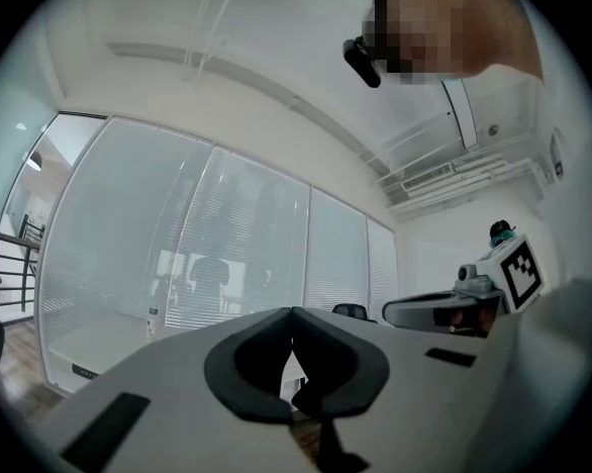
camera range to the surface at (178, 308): 32in
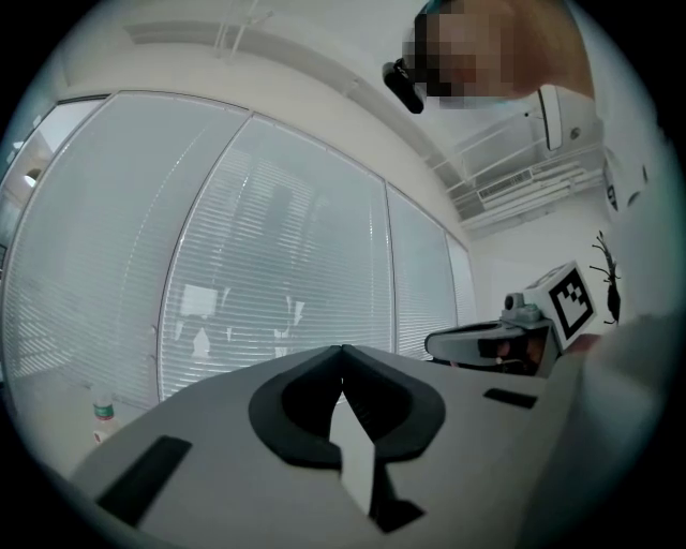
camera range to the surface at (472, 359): 5in
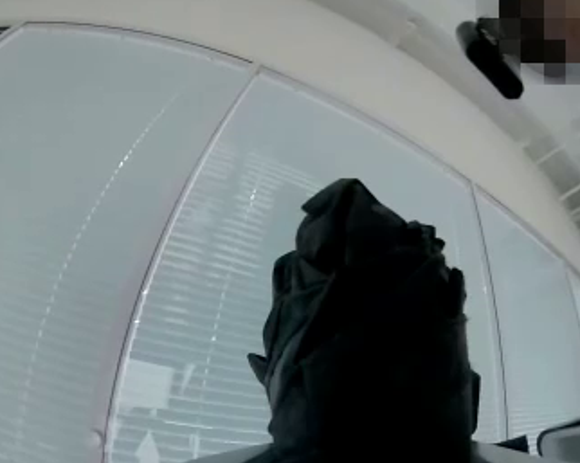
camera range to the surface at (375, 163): 40in
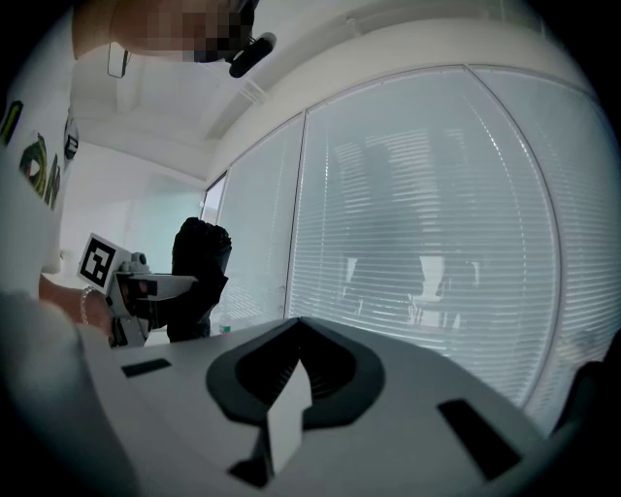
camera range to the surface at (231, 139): 69in
